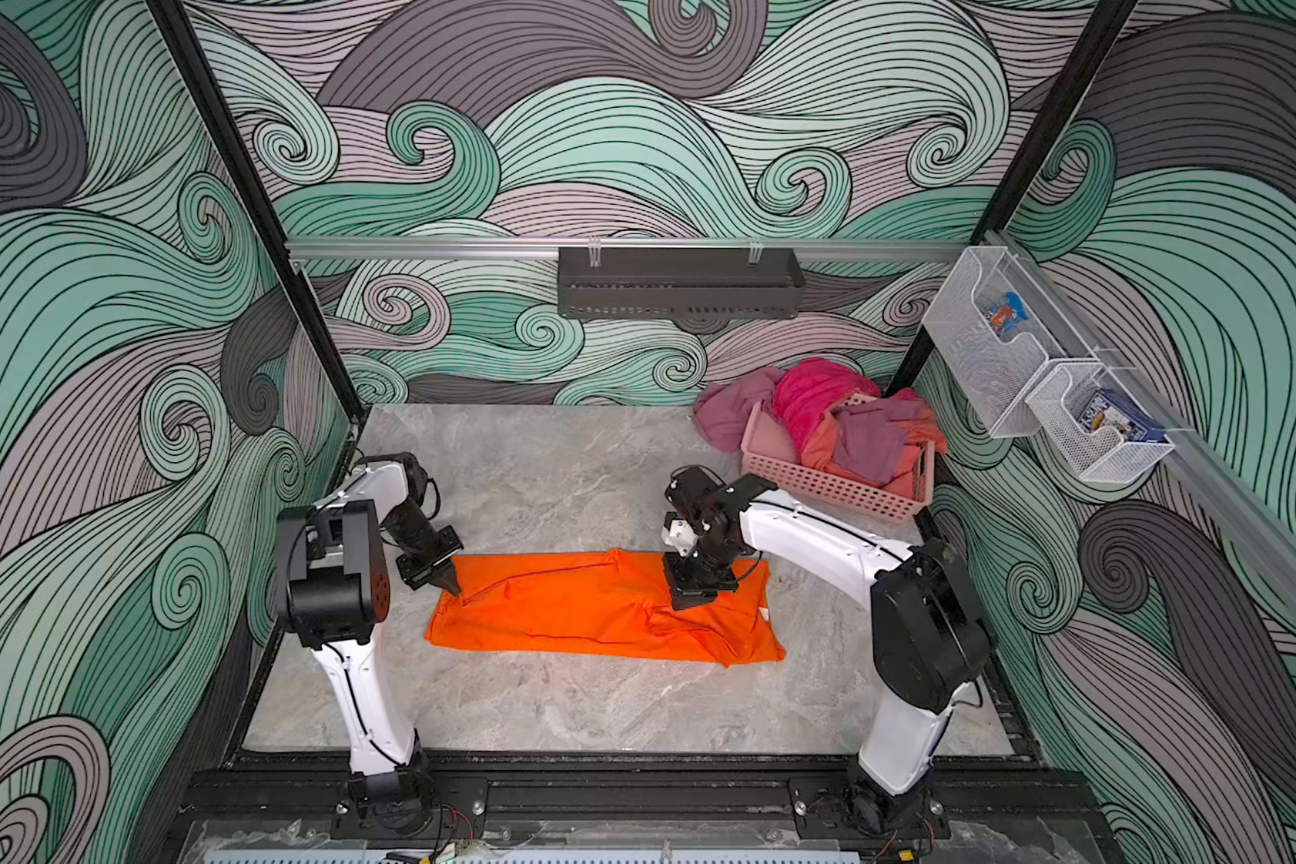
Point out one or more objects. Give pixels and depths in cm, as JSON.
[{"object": "coral salmon t-shirt", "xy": [818, 450], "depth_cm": 108.9}, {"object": "magenta pink t-shirt", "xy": [805, 390], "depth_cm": 110.6}, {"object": "black base mounting rail", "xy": [456, 804], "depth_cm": 75.6}]
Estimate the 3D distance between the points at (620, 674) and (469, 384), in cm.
68.9
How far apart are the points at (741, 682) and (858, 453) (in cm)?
51.0
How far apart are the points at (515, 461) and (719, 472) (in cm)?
41.7
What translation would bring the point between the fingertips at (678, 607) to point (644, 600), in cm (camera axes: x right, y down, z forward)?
-4.6, 0.3, 5.7
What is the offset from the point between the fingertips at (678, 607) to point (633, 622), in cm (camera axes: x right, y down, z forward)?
-6.6, 3.6, 4.4
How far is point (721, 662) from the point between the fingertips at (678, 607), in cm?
10.5
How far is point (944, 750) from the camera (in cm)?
80.1
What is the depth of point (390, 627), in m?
0.916
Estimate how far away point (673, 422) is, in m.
1.219
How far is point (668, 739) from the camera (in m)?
0.810
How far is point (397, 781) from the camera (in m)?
0.641
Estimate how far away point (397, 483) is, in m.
0.733
